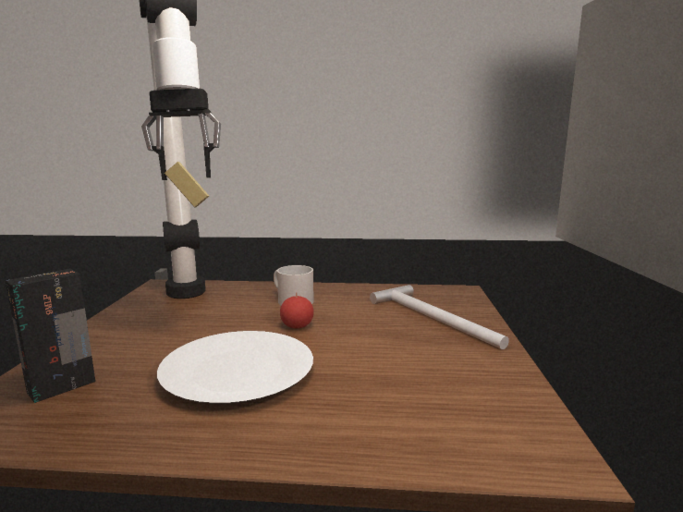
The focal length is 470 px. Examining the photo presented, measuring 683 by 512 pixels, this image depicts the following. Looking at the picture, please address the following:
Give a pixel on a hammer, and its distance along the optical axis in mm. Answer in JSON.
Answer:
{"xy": [439, 315], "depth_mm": 966}

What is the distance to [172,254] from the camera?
3.654 feet

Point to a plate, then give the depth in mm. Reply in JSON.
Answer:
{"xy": [235, 366], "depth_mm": 778}

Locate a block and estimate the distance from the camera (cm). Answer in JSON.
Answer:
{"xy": [187, 184], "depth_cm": 80.9}

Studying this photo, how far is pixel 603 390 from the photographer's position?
2260 millimetres

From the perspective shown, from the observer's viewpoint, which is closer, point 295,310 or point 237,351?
point 237,351

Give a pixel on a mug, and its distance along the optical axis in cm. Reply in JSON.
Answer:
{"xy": [294, 282], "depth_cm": 104.2}

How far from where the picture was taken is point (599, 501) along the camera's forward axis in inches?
19.79

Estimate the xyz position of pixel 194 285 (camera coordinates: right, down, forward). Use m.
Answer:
(-0.352, 0.070, 1.119)

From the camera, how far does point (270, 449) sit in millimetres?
577

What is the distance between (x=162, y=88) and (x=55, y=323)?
40.7 centimetres

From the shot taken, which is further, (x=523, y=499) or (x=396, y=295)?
(x=396, y=295)

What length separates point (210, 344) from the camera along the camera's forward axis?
2.757ft

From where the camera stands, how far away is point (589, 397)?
2.196 meters

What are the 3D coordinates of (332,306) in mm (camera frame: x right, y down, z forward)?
(-21, 115, 1069)

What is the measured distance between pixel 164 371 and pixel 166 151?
1.853ft

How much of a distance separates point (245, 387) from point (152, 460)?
182 mm

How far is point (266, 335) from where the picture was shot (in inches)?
34.21

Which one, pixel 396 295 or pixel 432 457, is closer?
pixel 432 457

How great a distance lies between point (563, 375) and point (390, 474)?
2.175 metres

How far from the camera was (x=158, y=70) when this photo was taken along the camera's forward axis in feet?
2.524
